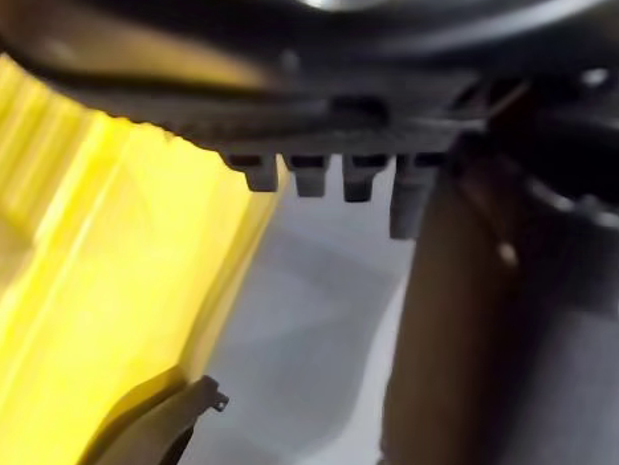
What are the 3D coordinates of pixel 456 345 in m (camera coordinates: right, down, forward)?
(0.020, 0.015, 0.053)

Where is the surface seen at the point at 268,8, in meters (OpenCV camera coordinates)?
(-0.005, -0.025, 0.045)

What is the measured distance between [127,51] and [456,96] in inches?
1.69

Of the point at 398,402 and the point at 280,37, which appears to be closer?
the point at 280,37

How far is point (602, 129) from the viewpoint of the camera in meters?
0.049

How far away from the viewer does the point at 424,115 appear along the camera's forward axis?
0.061 metres

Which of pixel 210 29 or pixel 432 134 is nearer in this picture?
pixel 210 29

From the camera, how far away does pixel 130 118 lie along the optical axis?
6.4 centimetres

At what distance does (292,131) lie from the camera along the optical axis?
7.0 cm

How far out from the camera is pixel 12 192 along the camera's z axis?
15.0 centimetres

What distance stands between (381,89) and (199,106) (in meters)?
0.027

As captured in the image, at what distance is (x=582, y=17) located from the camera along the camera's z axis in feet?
0.142

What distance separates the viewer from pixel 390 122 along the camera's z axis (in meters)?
0.064

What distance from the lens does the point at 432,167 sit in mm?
97

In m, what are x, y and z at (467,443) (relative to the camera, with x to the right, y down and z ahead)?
(0.021, 0.028, 0.051)

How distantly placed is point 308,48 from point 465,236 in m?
0.031

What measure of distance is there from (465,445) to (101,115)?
15.9 centimetres

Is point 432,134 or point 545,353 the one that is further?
point 432,134

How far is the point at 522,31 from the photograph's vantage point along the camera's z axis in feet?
0.145
